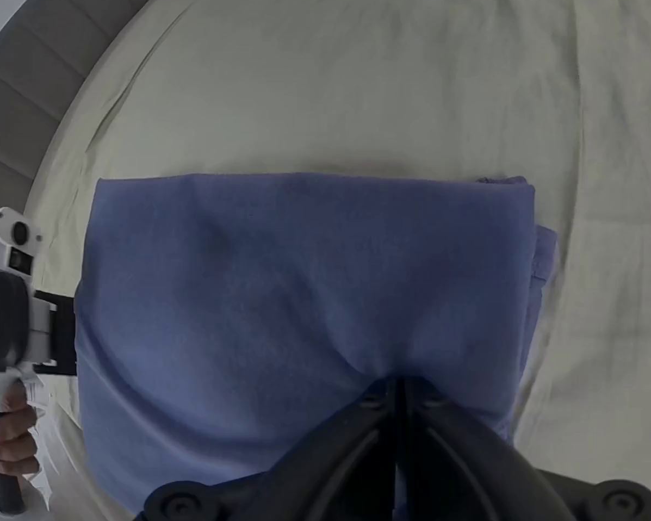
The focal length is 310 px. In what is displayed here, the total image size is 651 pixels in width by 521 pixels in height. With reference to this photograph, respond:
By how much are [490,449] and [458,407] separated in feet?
0.068

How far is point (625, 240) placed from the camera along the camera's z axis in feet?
0.266

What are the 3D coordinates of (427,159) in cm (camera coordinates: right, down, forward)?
(4.3, -4.5, 12.6)

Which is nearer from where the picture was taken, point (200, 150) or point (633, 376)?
point (633, 376)

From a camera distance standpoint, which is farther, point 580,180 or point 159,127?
point 159,127

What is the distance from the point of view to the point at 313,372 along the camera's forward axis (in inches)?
4.69

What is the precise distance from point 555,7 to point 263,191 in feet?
0.703

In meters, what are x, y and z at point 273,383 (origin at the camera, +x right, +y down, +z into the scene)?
(-0.024, 0.052, 0.125)

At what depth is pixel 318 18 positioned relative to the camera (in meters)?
0.191

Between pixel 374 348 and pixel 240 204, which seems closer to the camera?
pixel 374 348

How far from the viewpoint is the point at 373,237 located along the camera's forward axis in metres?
0.109

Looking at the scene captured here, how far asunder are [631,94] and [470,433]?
17.7 cm

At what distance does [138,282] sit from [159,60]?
12.31 inches

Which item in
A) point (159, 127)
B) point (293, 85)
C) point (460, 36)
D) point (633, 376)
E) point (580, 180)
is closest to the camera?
point (633, 376)

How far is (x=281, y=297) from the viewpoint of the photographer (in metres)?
0.127

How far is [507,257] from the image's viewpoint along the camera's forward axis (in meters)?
0.090

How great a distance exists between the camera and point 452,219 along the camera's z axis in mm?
98

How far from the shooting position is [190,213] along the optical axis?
0.482 feet

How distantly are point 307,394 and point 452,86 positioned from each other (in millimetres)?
158

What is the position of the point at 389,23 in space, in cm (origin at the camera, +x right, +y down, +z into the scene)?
(3.3, -15.5, 16.0)

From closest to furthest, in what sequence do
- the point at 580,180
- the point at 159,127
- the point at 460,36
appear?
the point at 580,180, the point at 460,36, the point at 159,127

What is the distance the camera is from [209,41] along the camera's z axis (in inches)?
10.03

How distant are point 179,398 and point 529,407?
0.165 meters
